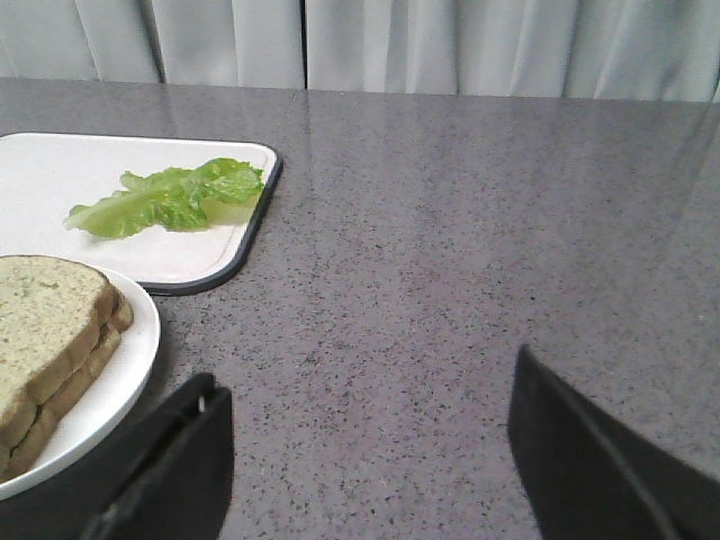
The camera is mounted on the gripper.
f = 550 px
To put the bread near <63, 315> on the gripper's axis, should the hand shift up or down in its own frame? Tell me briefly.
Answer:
Go down.
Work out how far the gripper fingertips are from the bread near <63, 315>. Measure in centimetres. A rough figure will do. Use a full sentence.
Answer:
From the fingertips, the distance to the bread near <63, 315> comes to 27 centimetres.
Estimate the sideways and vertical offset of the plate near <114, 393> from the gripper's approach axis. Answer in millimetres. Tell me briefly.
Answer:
The gripper should go 144 millimetres left and 116 millimetres down.
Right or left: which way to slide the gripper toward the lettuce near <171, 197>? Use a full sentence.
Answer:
Compared with the jaws, the lettuce near <171, 197> is off to the left.
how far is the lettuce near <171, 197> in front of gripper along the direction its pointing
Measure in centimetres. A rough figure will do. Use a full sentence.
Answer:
In the pointing direction, the distance still to close between the jaws and the lettuce near <171, 197> is 36 centimetres.
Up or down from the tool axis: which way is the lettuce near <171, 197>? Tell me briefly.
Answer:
The gripper should go down.
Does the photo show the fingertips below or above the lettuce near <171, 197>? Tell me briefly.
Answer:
The fingertips appear below the lettuce near <171, 197> in the photo.
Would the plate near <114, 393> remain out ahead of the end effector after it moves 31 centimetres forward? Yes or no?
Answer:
No
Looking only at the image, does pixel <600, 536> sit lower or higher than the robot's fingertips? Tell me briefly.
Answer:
Pixel <600, 536> is lower in the image.
